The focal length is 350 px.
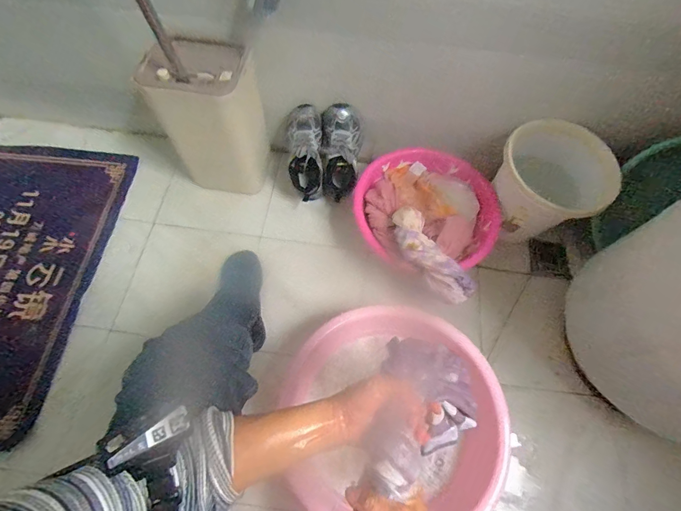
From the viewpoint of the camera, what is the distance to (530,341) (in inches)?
33.94

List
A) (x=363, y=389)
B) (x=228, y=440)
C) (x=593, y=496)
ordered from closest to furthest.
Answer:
(x=228, y=440) < (x=363, y=389) < (x=593, y=496)

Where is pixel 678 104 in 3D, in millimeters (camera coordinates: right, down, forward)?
(737, -329, 752)

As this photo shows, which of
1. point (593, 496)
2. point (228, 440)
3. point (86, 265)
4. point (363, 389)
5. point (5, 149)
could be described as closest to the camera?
point (228, 440)

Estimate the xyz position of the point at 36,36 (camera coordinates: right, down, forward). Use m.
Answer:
(-0.802, -0.576, 0.909)

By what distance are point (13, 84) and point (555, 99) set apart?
1.457 m

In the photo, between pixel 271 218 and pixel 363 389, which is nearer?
pixel 363 389

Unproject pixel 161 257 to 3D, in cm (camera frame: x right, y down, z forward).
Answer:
(-46.9, 0.5, 90.8)

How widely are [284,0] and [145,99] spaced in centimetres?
35.7

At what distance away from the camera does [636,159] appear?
0.829 m

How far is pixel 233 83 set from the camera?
28.72 inches

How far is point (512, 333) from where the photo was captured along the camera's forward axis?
34.21 inches

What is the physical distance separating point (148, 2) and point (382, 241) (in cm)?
62.8

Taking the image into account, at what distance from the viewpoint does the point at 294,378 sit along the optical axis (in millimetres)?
705

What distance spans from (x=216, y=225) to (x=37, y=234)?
1.482 feet

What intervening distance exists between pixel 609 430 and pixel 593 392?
0.081 metres

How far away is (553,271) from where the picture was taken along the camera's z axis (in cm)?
93.7

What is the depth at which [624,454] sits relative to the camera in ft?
2.502

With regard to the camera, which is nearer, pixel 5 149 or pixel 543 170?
pixel 543 170

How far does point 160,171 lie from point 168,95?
0.358 m

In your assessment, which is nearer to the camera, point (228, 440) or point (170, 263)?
point (228, 440)

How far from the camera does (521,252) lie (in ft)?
3.143

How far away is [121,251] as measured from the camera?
89.7cm
